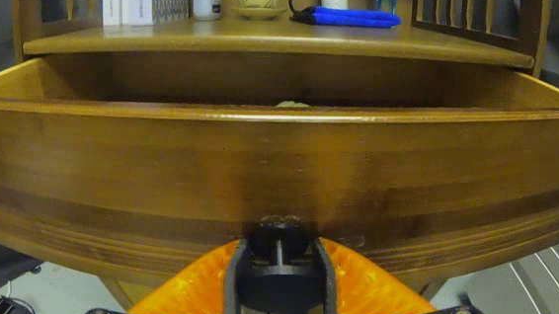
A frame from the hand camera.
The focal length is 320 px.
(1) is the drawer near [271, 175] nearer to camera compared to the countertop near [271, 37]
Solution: yes
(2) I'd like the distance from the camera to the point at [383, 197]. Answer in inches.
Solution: 5.8 inches
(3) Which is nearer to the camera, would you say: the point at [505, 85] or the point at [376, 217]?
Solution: the point at [376, 217]
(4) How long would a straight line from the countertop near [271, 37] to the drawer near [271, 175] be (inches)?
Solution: 6.4 inches
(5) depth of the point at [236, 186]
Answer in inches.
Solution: 5.6 inches
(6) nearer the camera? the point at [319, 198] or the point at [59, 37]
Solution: the point at [319, 198]
